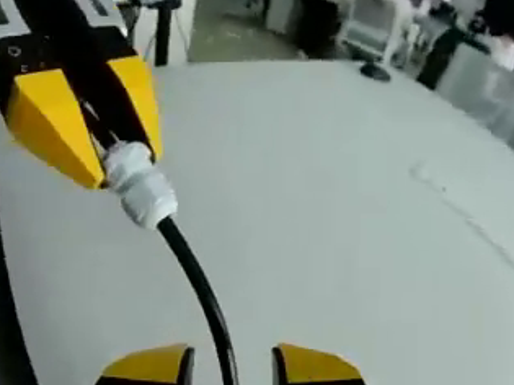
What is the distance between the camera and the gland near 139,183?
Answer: approximately 0.116 meters
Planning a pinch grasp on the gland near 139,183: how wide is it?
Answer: approximately 0.018 meters
